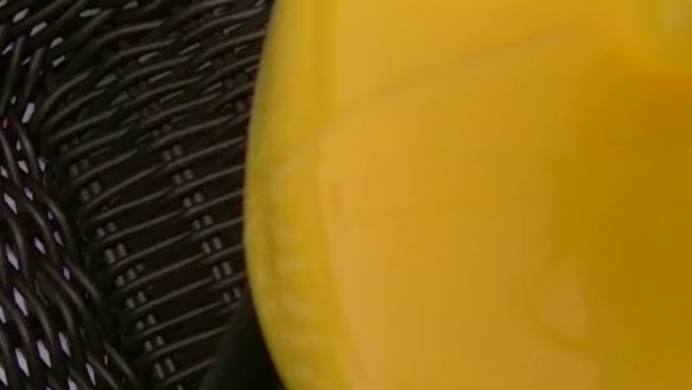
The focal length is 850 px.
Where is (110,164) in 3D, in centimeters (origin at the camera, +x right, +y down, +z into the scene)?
(-5.3, -0.7, 19.9)

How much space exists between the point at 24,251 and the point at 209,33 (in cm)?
6.3

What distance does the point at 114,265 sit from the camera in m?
0.194

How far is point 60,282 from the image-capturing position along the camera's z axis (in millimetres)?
187

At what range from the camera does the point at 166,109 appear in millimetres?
198

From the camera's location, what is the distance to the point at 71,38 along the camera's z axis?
20.0 centimetres

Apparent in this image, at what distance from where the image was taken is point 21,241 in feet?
0.603

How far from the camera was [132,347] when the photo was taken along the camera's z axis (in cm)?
19.0

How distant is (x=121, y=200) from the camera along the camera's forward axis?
0.197 m

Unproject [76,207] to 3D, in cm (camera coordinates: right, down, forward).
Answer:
(-6.0, 0.3, 19.8)

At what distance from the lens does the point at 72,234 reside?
0.639 ft

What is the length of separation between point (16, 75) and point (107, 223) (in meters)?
0.038

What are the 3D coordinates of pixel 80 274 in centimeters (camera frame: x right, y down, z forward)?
(-5.8, 1.8, 19.1)

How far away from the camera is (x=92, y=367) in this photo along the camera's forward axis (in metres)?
0.183
